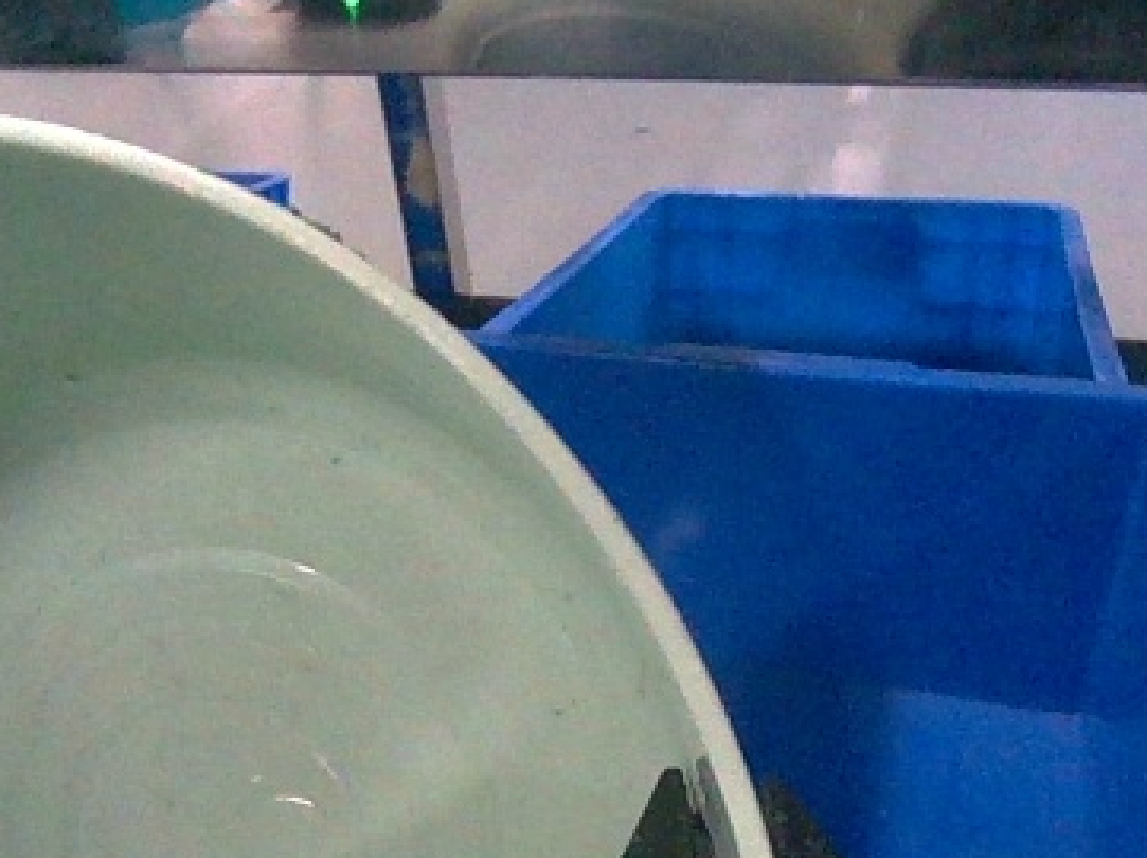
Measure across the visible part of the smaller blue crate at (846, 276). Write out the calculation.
Actual size ≈ 32.1 cm
Opposite edges: (576, 255), (1098, 296)
Size in pixels = √((1098 − 576)² + (296 − 255)²) = 524 px
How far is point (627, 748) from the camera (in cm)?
10.1
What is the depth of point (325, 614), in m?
0.12
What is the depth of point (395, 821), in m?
0.12
